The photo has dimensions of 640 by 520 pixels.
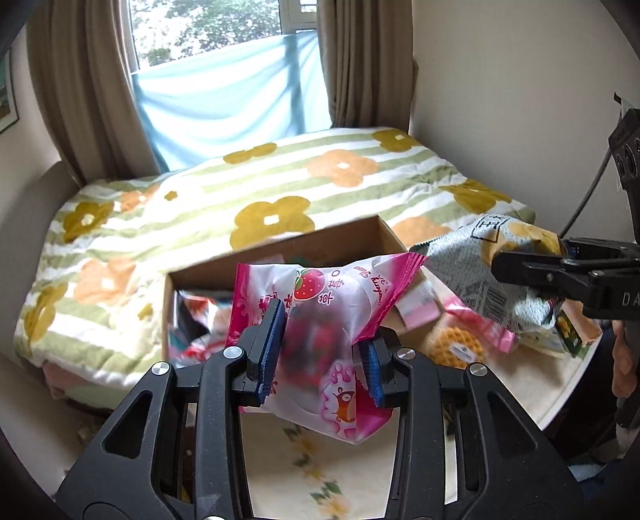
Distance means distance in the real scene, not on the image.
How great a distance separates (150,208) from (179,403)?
1.080 metres

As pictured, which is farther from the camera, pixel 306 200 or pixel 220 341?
pixel 306 200

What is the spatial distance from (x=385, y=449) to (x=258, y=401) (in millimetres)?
273

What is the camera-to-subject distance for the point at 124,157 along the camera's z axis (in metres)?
1.031

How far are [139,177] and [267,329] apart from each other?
156.4cm

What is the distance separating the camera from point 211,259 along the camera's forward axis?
1.012 feet

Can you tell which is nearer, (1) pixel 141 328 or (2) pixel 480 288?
(2) pixel 480 288

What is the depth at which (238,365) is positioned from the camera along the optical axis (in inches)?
2.83

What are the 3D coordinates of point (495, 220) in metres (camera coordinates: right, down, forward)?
(0.113, -0.015, 0.130)

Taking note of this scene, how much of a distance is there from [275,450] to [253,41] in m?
1.608

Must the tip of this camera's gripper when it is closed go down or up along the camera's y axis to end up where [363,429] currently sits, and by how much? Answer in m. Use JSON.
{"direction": "down", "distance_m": 0.046}

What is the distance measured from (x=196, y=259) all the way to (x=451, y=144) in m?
1.283

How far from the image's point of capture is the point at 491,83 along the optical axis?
2.290ft

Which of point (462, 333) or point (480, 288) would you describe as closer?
point (480, 288)

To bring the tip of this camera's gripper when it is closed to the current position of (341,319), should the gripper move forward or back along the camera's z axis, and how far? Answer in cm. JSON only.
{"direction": "back", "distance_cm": 3.5}

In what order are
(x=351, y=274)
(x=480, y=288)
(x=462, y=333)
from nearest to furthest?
(x=351, y=274), (x=480, y=288), (x=462, y=333)

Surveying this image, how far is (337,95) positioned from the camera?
47.61 inches

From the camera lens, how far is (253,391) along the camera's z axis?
63 millimetres

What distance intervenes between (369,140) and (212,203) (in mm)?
816

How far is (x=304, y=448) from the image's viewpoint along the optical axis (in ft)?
0.736

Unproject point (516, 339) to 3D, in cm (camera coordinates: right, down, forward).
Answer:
(29.1, 14.2, 25.9)

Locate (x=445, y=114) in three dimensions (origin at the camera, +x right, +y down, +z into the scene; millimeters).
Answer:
(660, -685, 1053)

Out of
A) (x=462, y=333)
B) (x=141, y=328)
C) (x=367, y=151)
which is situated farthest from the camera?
(x=367, y=151)

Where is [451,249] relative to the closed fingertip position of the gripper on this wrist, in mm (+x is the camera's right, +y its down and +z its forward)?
(85, -31, 12)

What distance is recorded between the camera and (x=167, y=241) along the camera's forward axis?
0.745 metres

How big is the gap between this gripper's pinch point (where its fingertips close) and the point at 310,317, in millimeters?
30

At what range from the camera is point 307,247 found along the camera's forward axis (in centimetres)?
34.3
